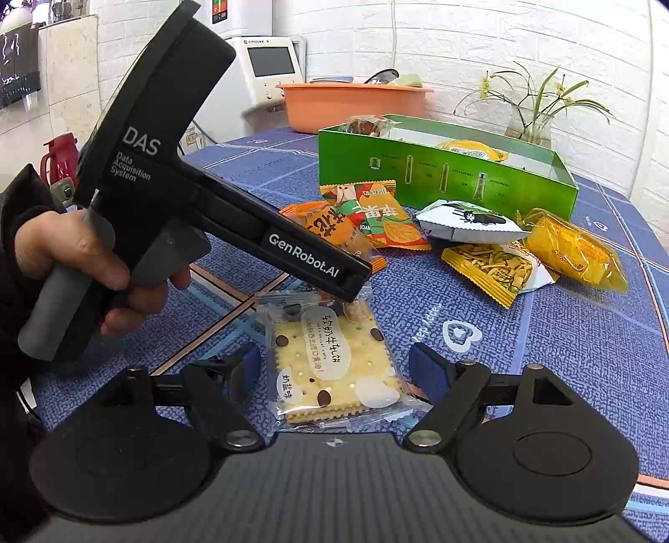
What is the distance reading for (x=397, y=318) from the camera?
0.615ft

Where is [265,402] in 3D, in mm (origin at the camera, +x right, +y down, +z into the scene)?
(-35, 63, 140)

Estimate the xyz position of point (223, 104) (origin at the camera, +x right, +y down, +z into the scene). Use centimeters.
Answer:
(-32.6, -48.5, 76.4)

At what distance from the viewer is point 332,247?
0.13m

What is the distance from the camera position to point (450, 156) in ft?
0.86

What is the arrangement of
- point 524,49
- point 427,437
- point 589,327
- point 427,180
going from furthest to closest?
point 524,49
point 427,180
point 589,327
point 427,437

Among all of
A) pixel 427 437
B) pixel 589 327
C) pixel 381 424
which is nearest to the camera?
pixel 427 437

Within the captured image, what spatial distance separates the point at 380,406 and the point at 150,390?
98 mm

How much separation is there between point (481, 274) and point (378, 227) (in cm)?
9.6

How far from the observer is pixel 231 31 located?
64.0 cm

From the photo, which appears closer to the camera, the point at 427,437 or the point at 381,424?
the point at 427,437

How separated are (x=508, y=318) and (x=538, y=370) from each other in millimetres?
120

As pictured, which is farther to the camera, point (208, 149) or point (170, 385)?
point (208, 149)

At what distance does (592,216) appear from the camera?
0.34 m

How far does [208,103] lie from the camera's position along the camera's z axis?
2.612 feet

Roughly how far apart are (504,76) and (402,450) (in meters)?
0.77

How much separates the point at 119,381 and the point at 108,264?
57 millimetres

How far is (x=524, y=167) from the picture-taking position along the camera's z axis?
0.39m

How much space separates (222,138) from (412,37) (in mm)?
615

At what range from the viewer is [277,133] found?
682 millimetres

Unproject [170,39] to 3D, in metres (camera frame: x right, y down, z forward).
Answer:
(-0.055, -0.077, 0.070)

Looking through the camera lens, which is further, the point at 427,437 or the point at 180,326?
the point at 180,326

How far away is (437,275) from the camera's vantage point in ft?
0.73
